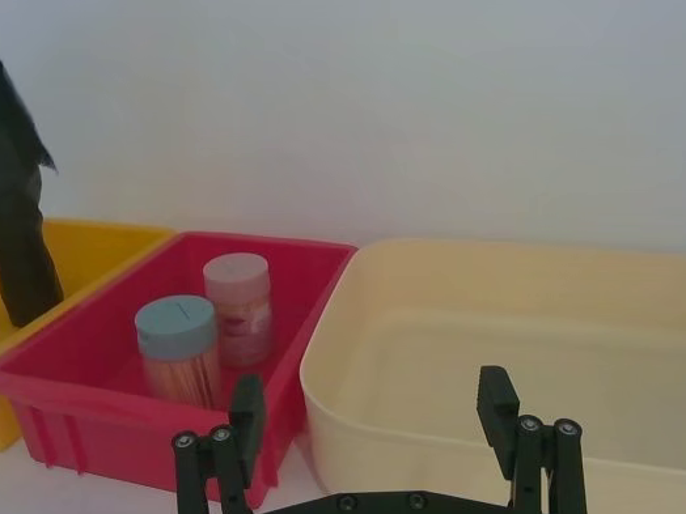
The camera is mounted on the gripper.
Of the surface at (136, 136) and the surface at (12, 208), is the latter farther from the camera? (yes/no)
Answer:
No
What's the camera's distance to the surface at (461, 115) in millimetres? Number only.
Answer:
417
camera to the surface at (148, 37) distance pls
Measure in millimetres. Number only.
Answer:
461
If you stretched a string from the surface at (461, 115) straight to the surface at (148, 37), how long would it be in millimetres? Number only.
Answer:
284
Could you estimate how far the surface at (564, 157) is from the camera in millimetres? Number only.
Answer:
409
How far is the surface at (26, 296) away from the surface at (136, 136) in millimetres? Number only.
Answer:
185
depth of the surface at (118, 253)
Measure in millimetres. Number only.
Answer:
493
